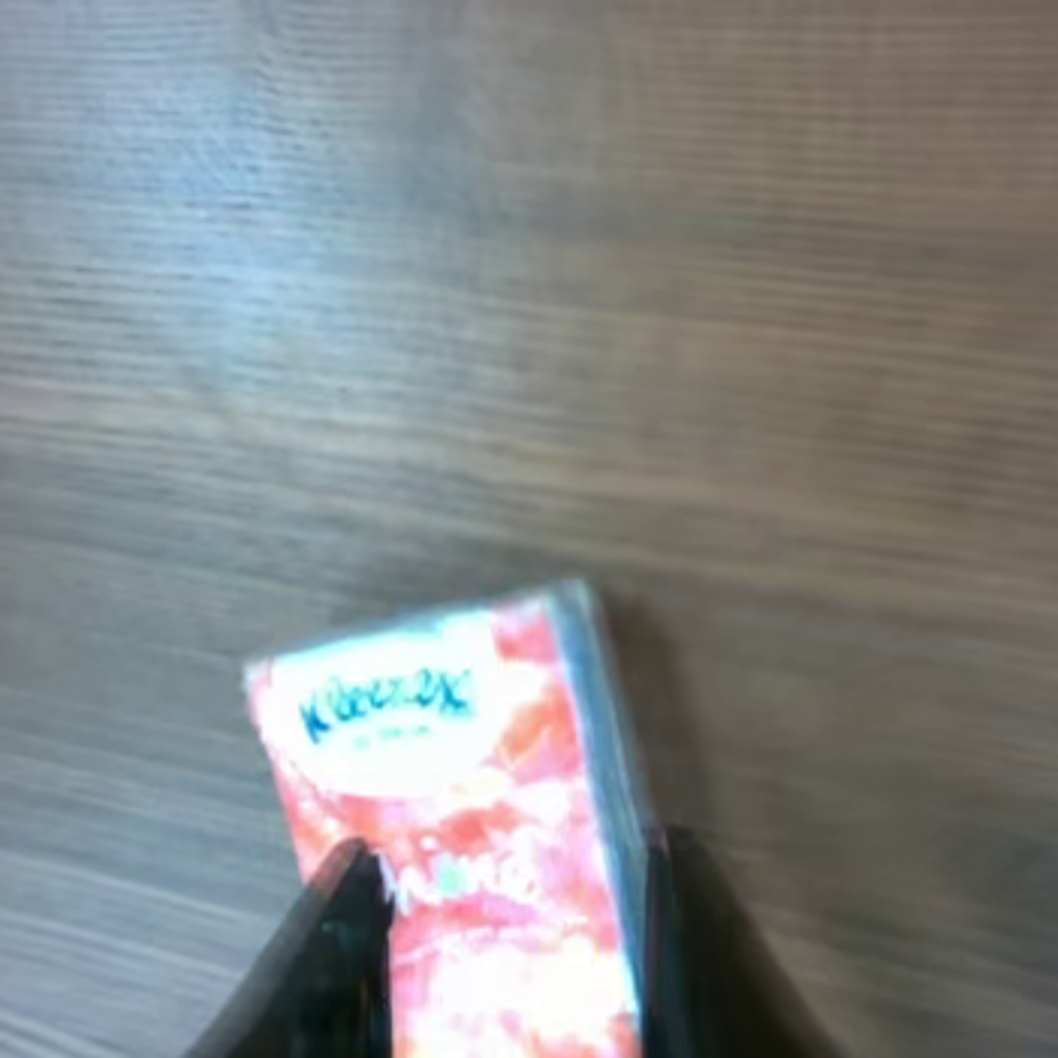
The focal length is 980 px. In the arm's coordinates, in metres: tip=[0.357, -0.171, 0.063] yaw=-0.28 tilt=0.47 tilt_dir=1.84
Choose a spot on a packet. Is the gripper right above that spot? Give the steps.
Packet: pixel (441, 733)
Where the gripper would land: (644, 719)
Gap right in the picture ~ -0.017 m
Gap up in the picture ~ 0.010 m
Picture right, in the arm's axes = (cos(yaw), sin(yaw)) = (cos(-0.28), sin(-0.28)) = (0.961, -0.276)
Picture up, in the arm's axes = (-sin(yaw), cos(yaw)) = (0.276, 0.961)
Move = gap right * picture right + gap up * picture up = -0.017 * (0.961, -0.276) + 0.010 * (0.276, 0.961) = (-0.014, 0.014) m
Target = tip + move = (0.357, -0.171) + (-0.014, 0.014) = (0.343, -0.157) m
Distance to move = sqrt((-0.014)**2 + 0.014**2) = 0.01980 m
Lined up (within 0.02 m)? 0.01980 < 0.02, so yes
